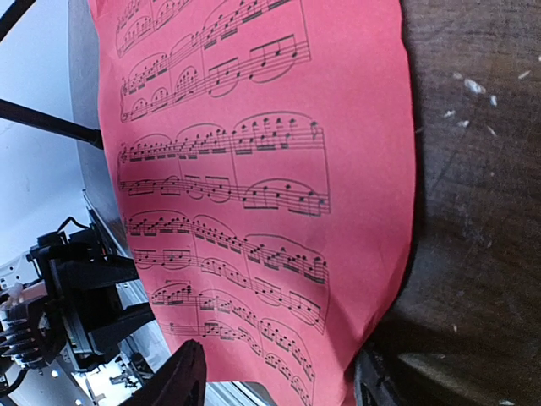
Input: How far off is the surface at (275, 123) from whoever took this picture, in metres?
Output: 0.089 metres
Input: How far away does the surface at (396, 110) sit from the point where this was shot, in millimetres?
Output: 61 millimetres
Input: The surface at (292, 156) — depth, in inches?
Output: 3.5 inches
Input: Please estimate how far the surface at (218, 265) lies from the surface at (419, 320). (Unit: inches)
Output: 3.9 inches
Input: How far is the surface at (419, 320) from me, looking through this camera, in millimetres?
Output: 72 millimetres
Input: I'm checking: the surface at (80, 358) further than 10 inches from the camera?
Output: Nope
